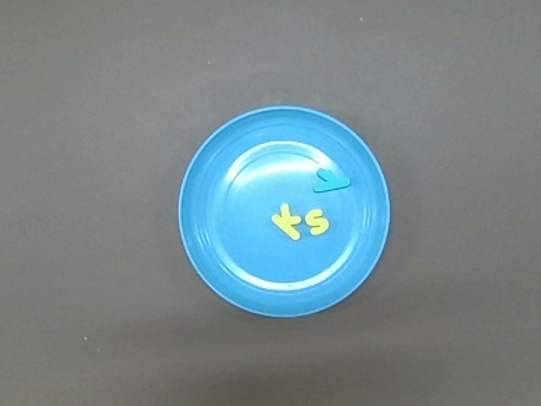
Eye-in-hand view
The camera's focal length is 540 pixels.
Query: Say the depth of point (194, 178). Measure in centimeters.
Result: Around 51.1 cm.
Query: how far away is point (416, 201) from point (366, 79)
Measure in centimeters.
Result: Around 12.6 cm.
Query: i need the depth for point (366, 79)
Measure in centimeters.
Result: Around 52.8 cm.
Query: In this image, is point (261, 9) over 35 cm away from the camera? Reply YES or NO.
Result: YES.
